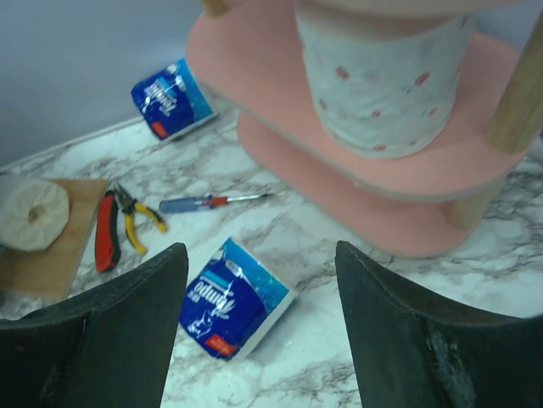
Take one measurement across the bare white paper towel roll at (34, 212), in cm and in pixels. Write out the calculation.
Physical size ≈ 11.8 cm
Edges: (34, 178), (34, 250)
Size in the image = 250 − 178 = 72 px
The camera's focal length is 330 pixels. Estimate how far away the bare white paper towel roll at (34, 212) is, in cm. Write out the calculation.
Depth = focal length × physical size ÷ size in the image = 330 × 11.8 ÷ 72 = 54.1 cm
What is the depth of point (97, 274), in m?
0.55
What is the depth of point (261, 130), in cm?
53.8
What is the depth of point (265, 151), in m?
0.52
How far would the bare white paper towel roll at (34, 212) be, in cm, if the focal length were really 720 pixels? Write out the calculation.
Depth = focal length × physical size ÷ size in the image = 720 × 11.8 ÷ 72 = 118.0 cm
